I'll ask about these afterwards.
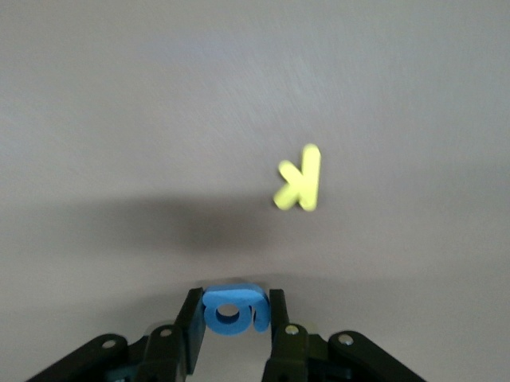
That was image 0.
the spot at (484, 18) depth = 160 mm.
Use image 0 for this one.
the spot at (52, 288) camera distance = 169 mm.
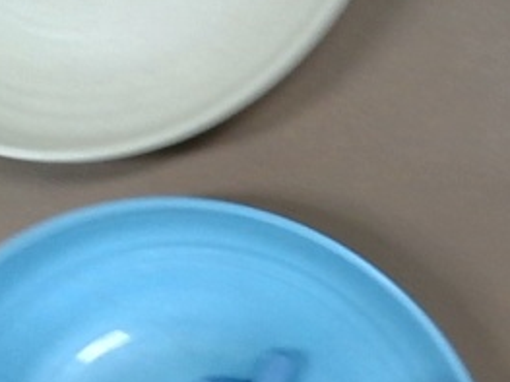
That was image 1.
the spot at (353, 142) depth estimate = 244 mm.
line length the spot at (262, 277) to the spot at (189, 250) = 25 mm.
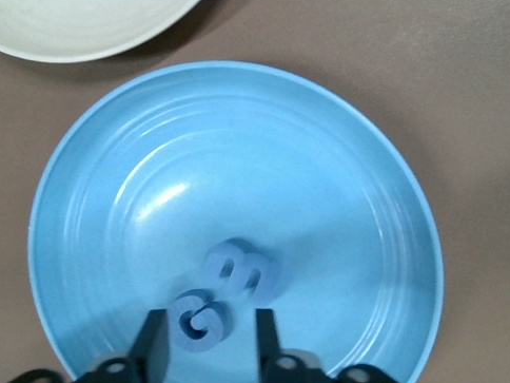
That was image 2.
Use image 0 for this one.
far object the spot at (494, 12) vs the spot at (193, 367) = The spot at (494, 12).
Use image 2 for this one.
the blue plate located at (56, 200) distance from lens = 204 mm.
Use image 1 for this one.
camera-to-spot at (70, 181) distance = 259 mm.
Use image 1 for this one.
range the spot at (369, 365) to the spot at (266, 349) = 33 mm.
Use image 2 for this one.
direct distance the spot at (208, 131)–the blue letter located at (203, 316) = 94 mm.
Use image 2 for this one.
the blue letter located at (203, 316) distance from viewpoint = 208 mm.
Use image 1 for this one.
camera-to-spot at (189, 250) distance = 236 mm.
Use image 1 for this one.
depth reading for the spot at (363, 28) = 245 mm.
